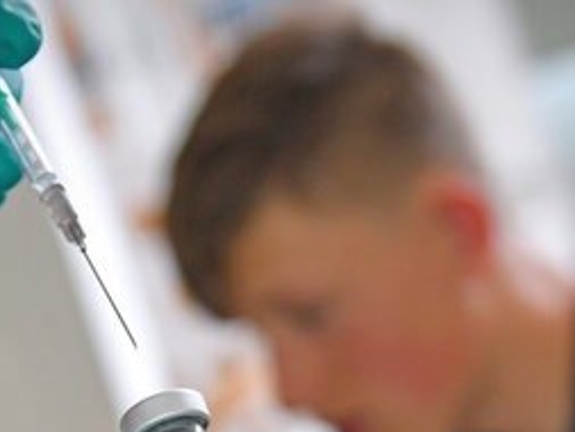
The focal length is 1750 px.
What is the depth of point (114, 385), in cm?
51.9
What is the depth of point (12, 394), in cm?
50.7
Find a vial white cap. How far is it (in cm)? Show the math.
Location: (162, 414)
Opposite edges: (121, 428), (203, 399)
Apparent span = √((203 − 121)² + (428 − 399)²) = 87 px
True span ≈ 1.9 cm
Distance from the camera = focal length × true span / apparent span = 1750 × 1.9 / 87 = 38.2 cm
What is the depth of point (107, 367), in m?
0.518
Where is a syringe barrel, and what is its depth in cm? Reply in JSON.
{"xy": [26, 144], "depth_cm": 42.7}
